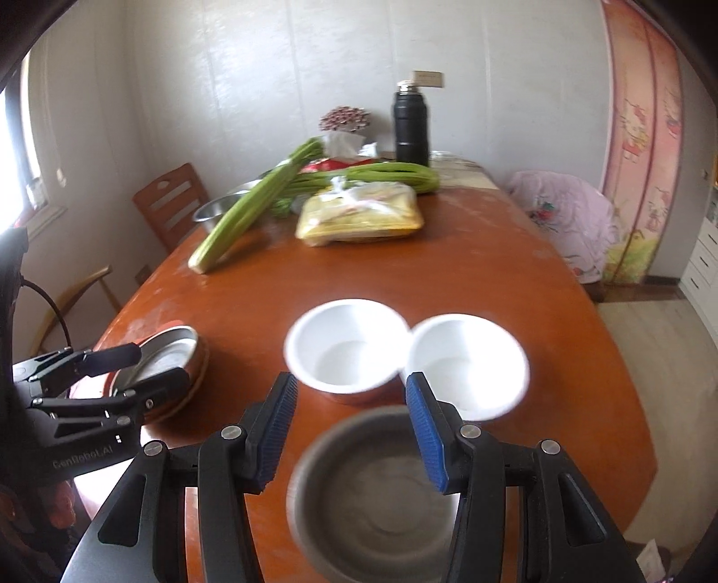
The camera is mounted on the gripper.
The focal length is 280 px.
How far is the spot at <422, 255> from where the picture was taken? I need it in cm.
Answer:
Around 42.6 cm.
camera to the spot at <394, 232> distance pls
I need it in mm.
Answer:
The camera is 444 mm from the spot at <394, 232>.
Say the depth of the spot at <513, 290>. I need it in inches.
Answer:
Close to 13.6 in.
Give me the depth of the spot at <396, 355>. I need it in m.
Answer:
It's about 0.228 m away.
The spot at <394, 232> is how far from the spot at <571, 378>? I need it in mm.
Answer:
They're about 342 mm apart.
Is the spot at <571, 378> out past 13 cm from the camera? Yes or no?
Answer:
Yes.
